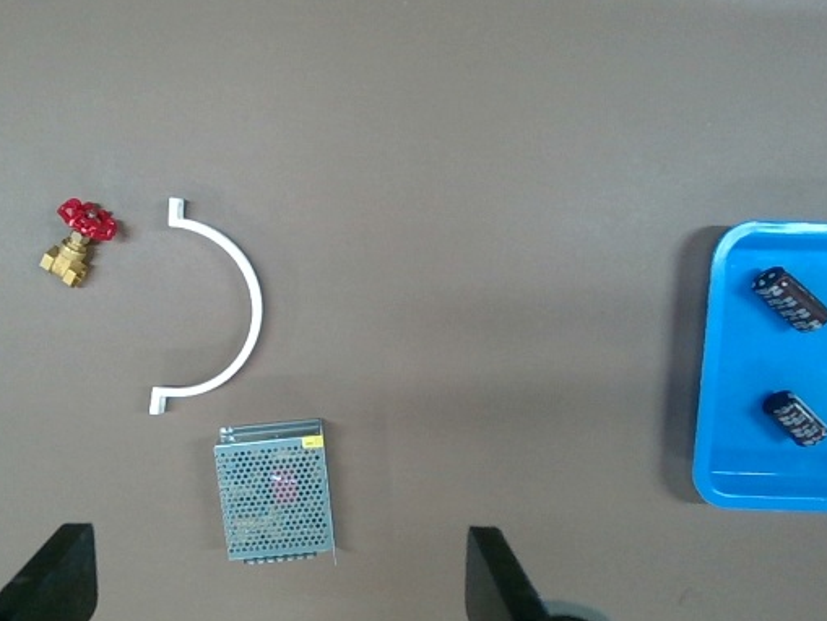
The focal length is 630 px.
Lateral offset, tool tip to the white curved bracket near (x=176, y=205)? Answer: 11.8 cm to the left
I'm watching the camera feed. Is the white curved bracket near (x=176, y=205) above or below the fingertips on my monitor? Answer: Above
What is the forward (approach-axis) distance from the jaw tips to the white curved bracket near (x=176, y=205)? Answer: Roughly 40.6 cm
